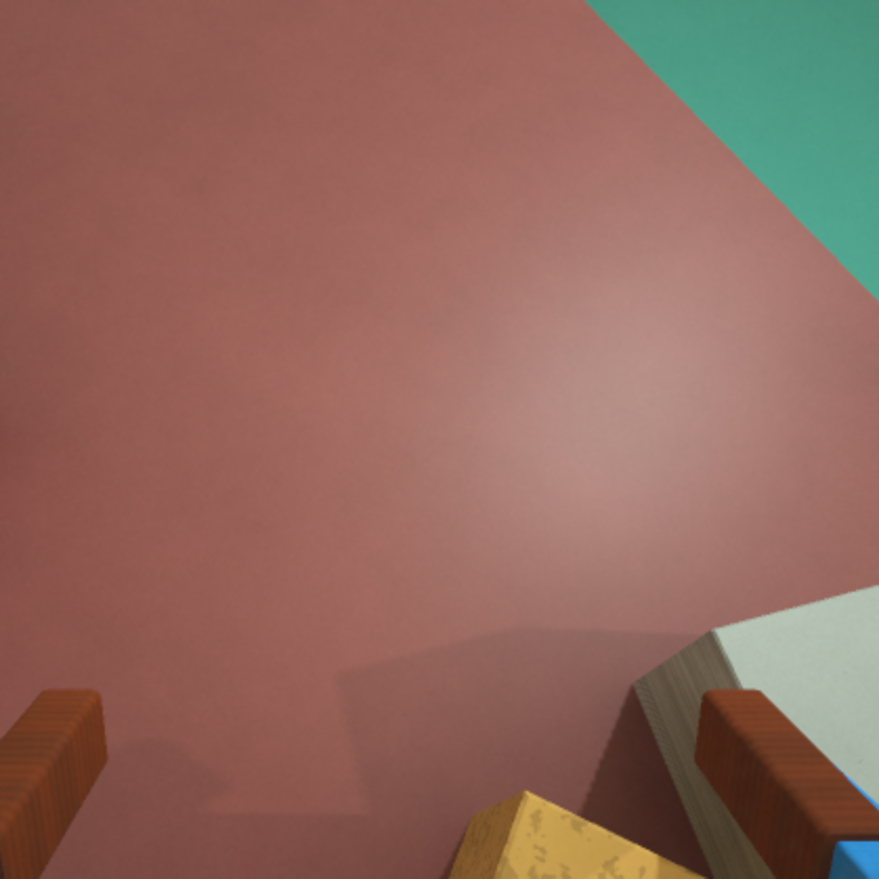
fingertips to the block located at [861, 712], forward component along the gripper's axis only? -> 1.6 centimeters.
What distance is the spot at pixel [120, 773] from the robot's fingertips? -> 8.8 centimeters.
Find: distance between gripper tips and the spot at pixel [592, 160]. -> 24.0 centimeters.
Exercise: find the lateral displacement from the fingertips to the block located at [861, 712]. -> 8.8 centimeters right.
With depth held fixed, what translation aligns the gripper with the spot at pixel [101, 80]? -> 11.2 centimeters left, then 15.3 centimeters up.
